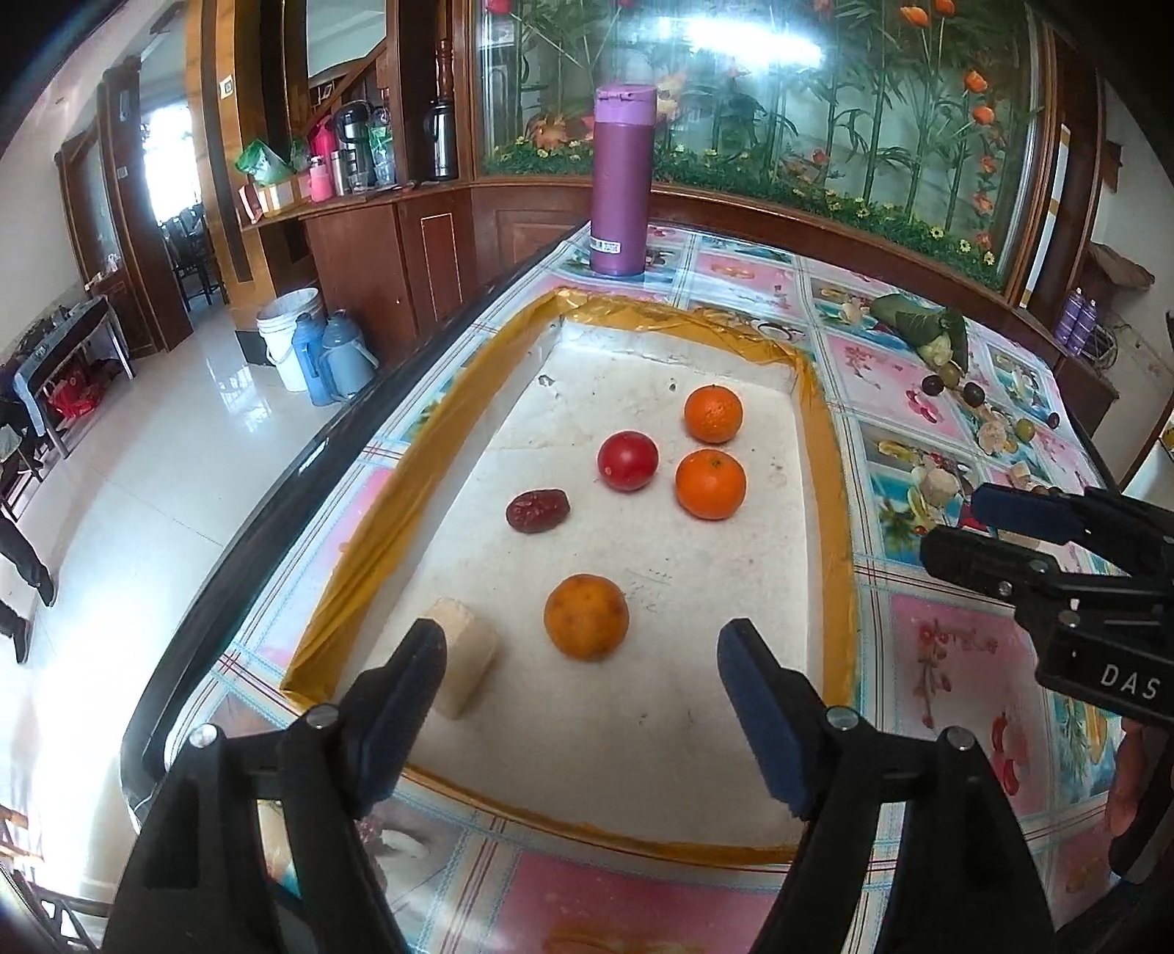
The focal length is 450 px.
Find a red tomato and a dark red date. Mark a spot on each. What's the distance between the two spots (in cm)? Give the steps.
Red tomato: pixel (628, 459), depth ~ 21.8 cm
Dark red date: pixel (537, 509), depth ~ 20.6 cm
Offset across the image ~ 4.9 cm
Depth offset = 21.8 - 20.6 = 1.2 cm
Straight-line distance = sqrt(offset across the image**2 + depth offset**2) = sqrt(4.9**2 + 1.2**2) = 5.0 cm
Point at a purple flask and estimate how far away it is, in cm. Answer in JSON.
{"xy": [621, 180], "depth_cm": 36.7}
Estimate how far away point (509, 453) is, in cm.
24.6
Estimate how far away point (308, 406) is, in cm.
154.4
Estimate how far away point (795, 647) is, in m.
0.173
